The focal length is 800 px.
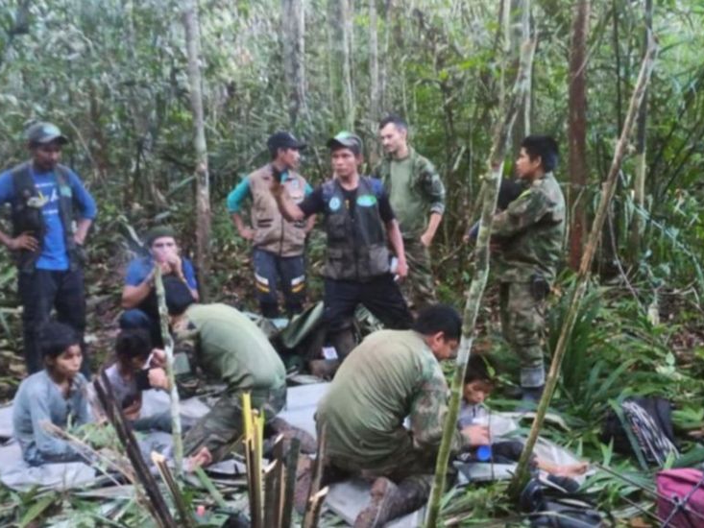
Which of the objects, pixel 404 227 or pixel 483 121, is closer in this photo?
pixel 404 227

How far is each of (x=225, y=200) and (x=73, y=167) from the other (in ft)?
5.22

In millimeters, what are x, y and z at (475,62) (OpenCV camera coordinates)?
(1033, -1678, 6662)

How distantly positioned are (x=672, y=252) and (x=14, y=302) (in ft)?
17.7

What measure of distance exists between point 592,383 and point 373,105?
14.6 feet

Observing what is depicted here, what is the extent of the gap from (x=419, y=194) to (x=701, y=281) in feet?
7.71

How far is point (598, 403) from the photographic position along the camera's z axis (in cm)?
479

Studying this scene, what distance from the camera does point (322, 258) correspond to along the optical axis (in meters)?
8.07

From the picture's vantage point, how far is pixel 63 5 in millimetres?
7308

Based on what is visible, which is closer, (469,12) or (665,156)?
(665,156)

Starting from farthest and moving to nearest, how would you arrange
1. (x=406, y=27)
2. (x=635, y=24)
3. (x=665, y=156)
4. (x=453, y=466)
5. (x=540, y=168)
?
1. (x=406, y=27)
2. (x=665, y=156)
3. (x=635, y=24)
4. (x=540, y=168)
5. (x=453, y=466)

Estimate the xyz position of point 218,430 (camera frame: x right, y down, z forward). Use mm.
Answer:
(-705, 880, 4217)

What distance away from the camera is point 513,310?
5.06m

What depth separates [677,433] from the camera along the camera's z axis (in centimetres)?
443

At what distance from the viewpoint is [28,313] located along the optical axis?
5.04 metres

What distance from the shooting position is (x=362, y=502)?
3.84m

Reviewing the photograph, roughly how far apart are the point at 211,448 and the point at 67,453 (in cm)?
73

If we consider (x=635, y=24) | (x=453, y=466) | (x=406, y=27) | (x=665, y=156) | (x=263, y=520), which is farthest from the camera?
(x=406, y=27)

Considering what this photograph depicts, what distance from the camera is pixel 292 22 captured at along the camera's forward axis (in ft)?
29.1

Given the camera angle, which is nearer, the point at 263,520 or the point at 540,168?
the point at 263,520

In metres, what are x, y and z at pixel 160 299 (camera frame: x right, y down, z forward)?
(-0.82, 0.15, 3.41)

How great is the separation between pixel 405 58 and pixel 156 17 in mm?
2647

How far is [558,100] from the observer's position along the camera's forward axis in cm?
883
